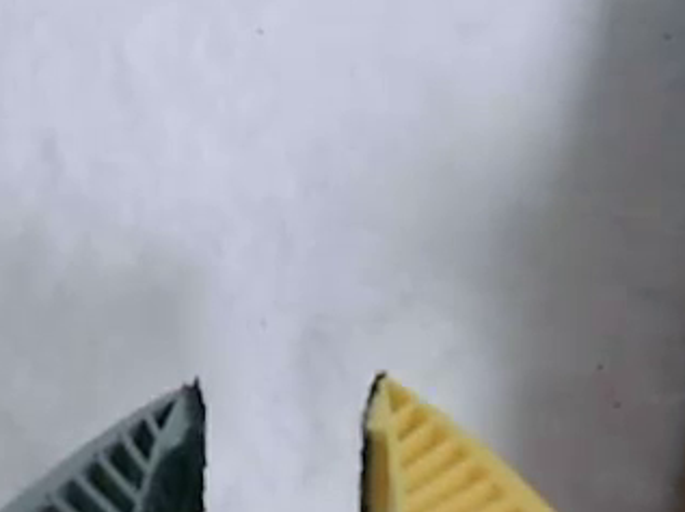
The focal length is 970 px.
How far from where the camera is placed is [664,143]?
190 millimetres

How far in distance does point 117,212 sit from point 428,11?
0.237ft

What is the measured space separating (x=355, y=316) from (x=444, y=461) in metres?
0.066

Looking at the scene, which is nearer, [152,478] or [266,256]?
[152,478]

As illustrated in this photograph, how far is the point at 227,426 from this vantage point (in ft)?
0.552

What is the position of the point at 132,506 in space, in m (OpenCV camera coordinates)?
(-0.022, 0.027, 0.103)

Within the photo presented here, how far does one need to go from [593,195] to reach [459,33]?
0.133 ft

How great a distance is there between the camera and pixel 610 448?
174 mm

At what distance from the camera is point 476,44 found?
19.2cm

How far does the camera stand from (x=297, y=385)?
171mm

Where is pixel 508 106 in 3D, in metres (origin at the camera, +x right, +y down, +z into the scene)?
(0.032, -0.028, 0.189)

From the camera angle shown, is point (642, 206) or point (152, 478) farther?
point (642, 206)

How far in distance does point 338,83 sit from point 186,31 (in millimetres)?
31

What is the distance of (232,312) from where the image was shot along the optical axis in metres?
0.174

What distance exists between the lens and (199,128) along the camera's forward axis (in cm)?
18.2

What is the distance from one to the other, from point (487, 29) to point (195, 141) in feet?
0.200

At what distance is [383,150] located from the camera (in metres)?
0.184

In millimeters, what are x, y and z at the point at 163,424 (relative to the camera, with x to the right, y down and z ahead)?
(-22, 21, 120)

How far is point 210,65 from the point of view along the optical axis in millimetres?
186
